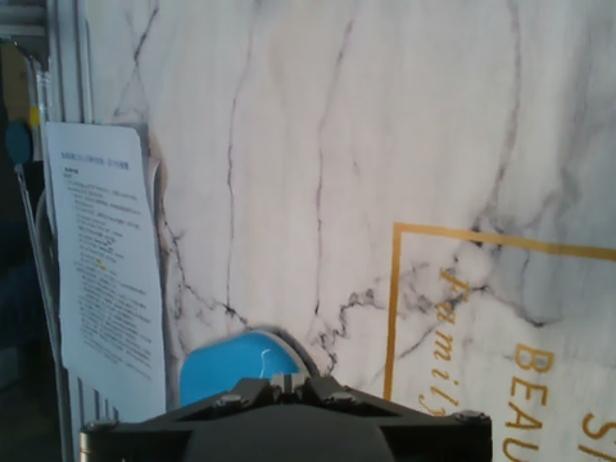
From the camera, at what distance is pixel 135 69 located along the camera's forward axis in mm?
486

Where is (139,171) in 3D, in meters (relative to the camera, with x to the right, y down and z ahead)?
(-0.147, -0.052, 0.503)

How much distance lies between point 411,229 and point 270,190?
4.54 inches

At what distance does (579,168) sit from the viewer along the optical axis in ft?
0.864

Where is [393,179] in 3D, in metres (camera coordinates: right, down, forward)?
(0.049, -0.030, 0.333)

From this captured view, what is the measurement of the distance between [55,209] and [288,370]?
38.3 centimetres

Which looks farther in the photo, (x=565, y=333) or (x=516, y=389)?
(x=516, y=389)

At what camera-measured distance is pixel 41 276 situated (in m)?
0.680

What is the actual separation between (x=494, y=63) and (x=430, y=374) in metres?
0.177

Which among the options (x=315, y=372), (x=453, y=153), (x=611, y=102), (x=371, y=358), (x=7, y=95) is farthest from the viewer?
(x=7, y=95)

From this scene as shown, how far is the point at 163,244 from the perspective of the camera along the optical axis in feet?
1.677

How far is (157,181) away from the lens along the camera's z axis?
0.498 m

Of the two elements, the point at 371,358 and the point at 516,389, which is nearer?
the point at 516,389

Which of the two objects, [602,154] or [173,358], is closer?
[602,154]

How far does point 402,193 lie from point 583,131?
0.101m

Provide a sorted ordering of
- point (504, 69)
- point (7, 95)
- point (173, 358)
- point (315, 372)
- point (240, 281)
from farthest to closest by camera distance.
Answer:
point (7, 95), point (173, 358), point (240, 281), point (315, 372), point (504, 69)

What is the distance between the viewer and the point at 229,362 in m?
0.440

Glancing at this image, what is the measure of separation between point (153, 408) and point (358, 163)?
36.1cm

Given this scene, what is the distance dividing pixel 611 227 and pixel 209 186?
0.285 m

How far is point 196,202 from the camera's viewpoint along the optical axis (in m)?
0.465

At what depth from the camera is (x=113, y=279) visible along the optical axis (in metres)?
0.582

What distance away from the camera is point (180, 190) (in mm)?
477

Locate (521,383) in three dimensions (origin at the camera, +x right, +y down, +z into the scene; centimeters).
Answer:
(11.0, 7.9, 30.4)
